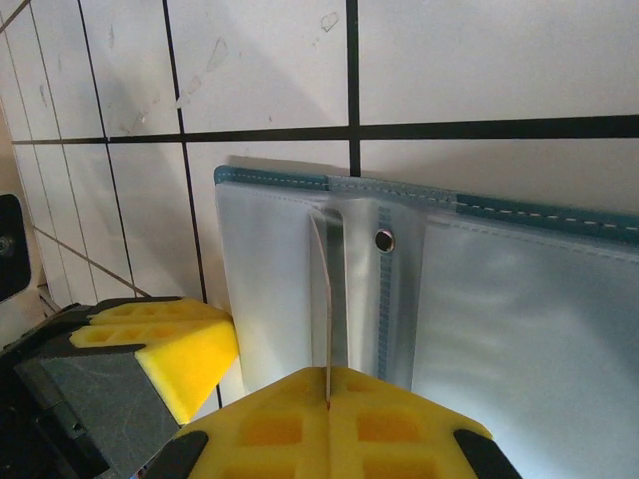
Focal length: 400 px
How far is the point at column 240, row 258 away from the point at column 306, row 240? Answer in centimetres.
4.3 centimetres
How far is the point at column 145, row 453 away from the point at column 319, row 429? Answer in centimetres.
11.9 centimetres
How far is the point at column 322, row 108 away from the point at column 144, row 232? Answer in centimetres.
16.3 centimetres
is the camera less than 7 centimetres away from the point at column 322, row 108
no
